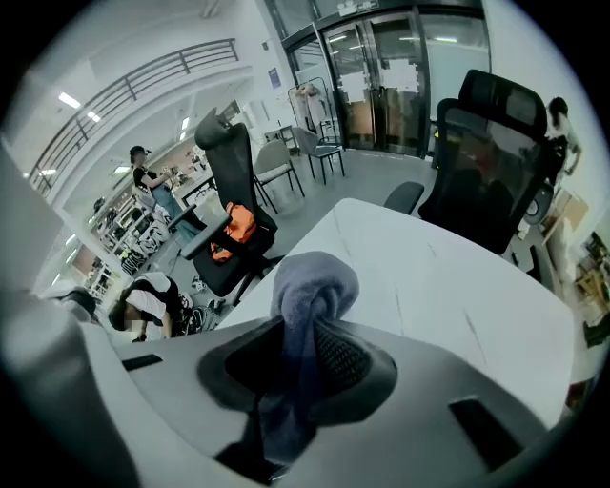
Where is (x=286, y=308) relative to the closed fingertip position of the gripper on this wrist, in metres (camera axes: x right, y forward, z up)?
(-0.003, -0.012, 0.012)

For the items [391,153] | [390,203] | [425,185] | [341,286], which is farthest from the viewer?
[391,153]

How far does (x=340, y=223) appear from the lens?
1.005 ft

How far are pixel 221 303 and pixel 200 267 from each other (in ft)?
1.489

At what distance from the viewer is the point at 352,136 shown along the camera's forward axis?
250.1 cm

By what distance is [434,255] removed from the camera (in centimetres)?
19.8

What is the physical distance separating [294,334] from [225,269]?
30.76 inches

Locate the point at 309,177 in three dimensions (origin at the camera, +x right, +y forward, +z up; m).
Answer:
(0.132, 2.222, 1.157)

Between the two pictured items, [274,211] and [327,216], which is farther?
[274,211]

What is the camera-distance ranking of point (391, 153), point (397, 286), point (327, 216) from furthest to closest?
point (391, 153)
point (327, 216)
point (397, 286)

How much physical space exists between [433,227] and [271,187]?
2.533m

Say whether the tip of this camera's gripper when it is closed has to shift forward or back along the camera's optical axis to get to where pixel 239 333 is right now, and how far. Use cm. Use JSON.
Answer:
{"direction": "back", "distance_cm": 3.2}

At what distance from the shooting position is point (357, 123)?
7.219 feet

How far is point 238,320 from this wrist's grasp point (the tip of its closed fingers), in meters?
0.176

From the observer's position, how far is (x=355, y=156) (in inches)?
94.01

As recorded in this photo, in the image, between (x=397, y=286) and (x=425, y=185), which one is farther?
(x=425, y=185)

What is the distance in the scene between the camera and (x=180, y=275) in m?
1.601

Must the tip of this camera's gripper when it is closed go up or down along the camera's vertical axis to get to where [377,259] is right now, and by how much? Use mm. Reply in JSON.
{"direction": "up", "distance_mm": 34}

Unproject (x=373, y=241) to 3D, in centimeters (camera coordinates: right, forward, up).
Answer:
(13.5, 25.5, 1.3)

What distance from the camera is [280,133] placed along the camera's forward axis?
9.901ft

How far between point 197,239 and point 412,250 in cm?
63.0

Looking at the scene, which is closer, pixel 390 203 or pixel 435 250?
pixel 435 250

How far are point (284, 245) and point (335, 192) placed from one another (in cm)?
99.6

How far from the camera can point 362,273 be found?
225 millimetres

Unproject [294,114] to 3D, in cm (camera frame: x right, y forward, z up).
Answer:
(-13.9, 258.2, 302.9)

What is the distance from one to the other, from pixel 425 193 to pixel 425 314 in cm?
196.9

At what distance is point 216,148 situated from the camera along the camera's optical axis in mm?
644
